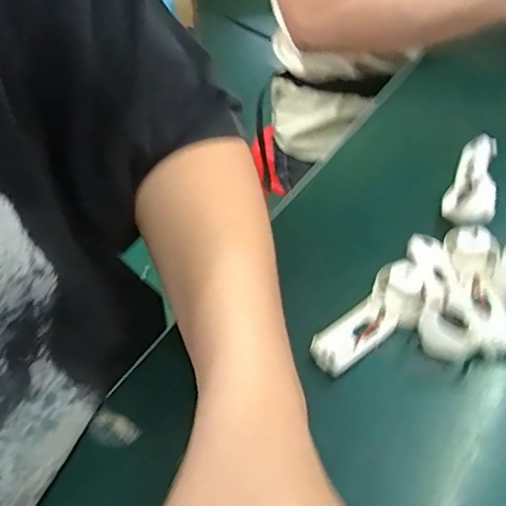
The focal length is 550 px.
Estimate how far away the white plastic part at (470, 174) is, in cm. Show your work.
Edge pixels: (479, 134), (479, 224)
True size ≈ 7.0 cm
Apparent size = 224 - 134 = 90 px
Depth = focal length × true size / apparent size = 550 × 7.0 / 90 = 42.8 cm
